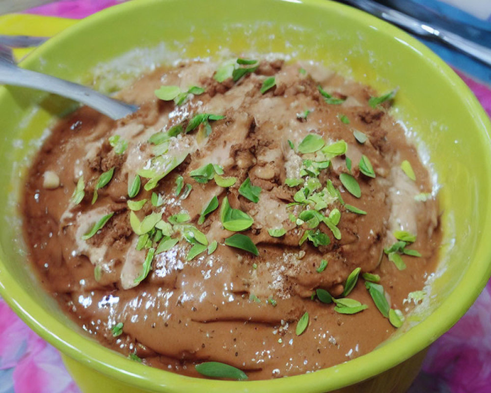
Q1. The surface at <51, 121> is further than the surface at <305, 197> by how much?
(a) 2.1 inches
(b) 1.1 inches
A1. (a)

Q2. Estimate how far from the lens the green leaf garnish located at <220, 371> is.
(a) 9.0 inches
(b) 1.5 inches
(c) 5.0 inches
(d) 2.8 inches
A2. (a)

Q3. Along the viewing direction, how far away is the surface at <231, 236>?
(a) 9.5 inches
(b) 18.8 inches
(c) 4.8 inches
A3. (a)

